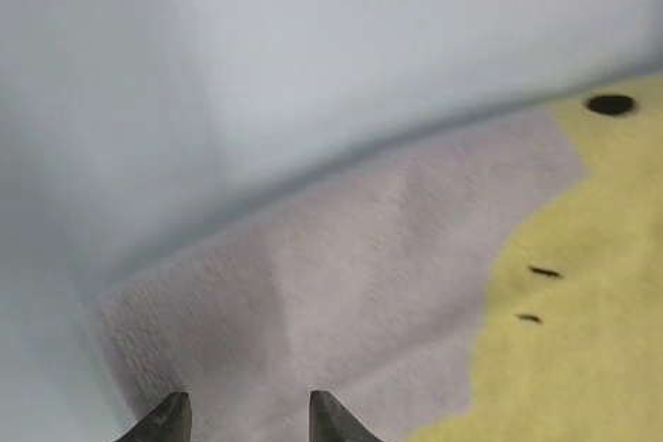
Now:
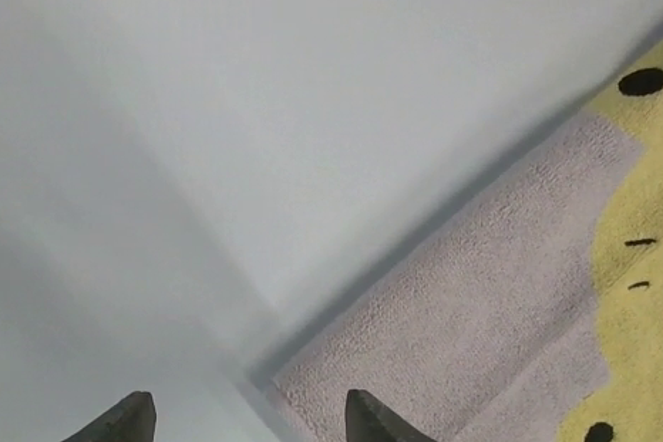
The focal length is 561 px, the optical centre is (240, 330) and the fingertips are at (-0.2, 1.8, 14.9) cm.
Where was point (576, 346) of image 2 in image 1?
[447, 360]
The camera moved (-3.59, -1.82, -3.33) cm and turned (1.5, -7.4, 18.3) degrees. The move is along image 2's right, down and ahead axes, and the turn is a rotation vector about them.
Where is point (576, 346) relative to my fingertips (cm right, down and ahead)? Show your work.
In image 1: (447, 360)
Lens distortion: small
Without the rotation = (447, 360) rotated by (-1.5, 7.4, -18.3) degrees = (534, 294)
Parallax in y = 294 - 346 = -52 px
Pixels from centre = 294 - 330 = -36 px
Depth = (focal length * move down - pixels from centre * move ahead) / parallax = (561 * (-1.82) - (-36) * (-3.33)) / (-52) = (-1021.02 - 119.88) / (-52) = -1140.9 / (-52) = 21.9 cm
Right of the camera ≈ 13.5 cm
Down from the camera ≈ 0.7 cm
From the fingertips = (right, down, depth) - fingertips = (13.5, 0.7, 21.9) - (-0.2, 1.8, 14.9) = (13.7, -1.1, 7.0) cm
Between the fingers? no
